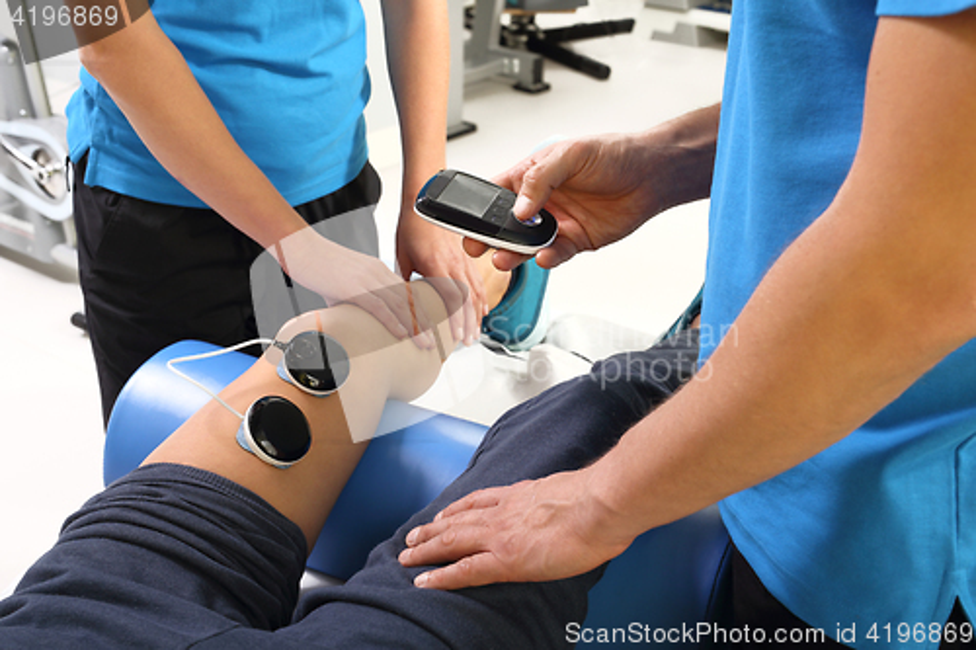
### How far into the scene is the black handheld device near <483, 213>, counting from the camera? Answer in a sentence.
The scene depth at the black handheld device near <483, 213> is 0.974 m.

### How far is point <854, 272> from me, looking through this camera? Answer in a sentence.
Measured from the camera, point <854, 272> is 0.624 m away.

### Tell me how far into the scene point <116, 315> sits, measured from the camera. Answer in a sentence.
Point <116, 315> sits 1.165 m from the camera.

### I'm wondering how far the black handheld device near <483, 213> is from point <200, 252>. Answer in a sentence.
The Euclidean distance from point <200, 252> to the black handheld device near <483, 213> measures 0.342 m.

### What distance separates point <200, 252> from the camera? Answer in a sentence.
Point <200, 252> sits 1.148 m from the camera.

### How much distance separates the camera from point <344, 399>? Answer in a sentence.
The camera is separated from point <344, 399> by 1.026 m.

